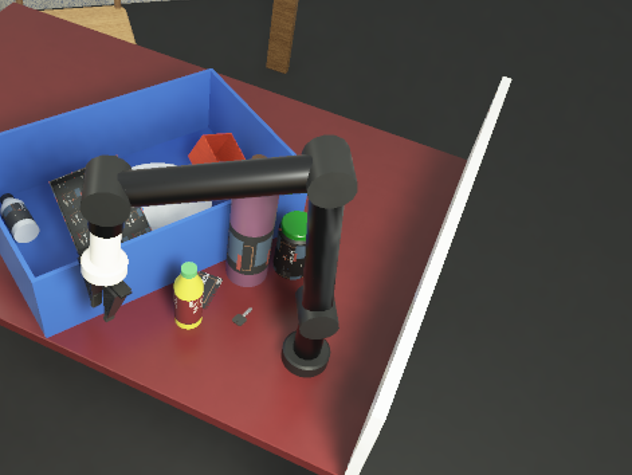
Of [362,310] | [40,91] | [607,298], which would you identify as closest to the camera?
[362,310]

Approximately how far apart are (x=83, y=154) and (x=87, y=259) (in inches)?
22.48

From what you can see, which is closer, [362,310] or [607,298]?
[362,310]

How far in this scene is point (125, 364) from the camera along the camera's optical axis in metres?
1.26

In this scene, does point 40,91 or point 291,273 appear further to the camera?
point 40,91

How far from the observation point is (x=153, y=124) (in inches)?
63.88

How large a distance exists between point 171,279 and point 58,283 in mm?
259

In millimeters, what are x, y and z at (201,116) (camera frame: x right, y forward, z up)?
(-282, 1706, 300)

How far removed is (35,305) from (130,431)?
987 millimetres

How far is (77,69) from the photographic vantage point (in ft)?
6.02

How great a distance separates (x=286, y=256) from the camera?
1.41m

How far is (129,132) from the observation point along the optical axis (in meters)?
1.59

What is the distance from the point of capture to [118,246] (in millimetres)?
1035

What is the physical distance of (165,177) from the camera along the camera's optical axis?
947 millimetres

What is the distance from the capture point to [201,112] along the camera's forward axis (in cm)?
169.6

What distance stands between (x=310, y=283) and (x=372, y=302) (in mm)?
352

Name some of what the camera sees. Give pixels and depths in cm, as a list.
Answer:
- jar [291, 246]: 137.7 cm

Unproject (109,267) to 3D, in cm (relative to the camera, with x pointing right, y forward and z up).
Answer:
(-31.9, 104.9, -4.6)
